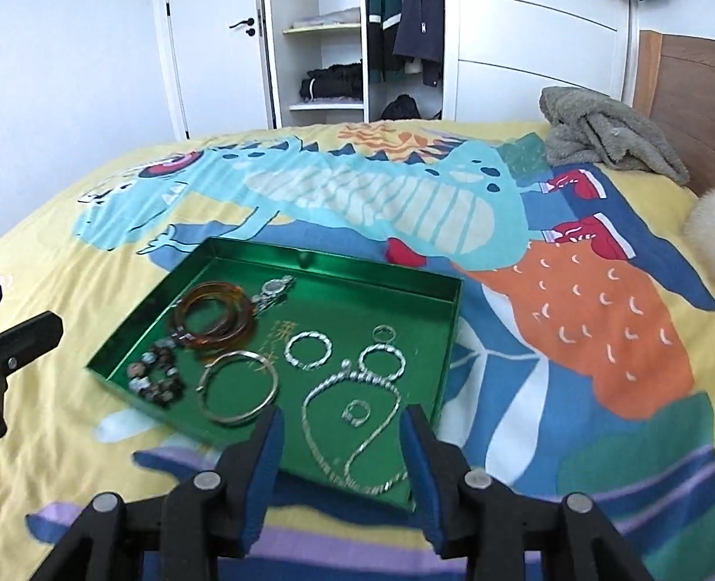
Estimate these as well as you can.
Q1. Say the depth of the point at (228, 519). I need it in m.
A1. Estimated at 0.062 m.

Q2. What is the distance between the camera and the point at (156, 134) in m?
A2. Approximately 1.999 m.

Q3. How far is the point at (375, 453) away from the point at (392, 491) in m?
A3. About 0.032 m.

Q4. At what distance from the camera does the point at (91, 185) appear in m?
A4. About 0.787 m.

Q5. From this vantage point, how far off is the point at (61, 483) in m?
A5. I'd say 0.187 m.

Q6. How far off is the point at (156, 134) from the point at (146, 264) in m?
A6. ~2.204 m

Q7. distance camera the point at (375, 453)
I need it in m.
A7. 0.228 m from the camera.

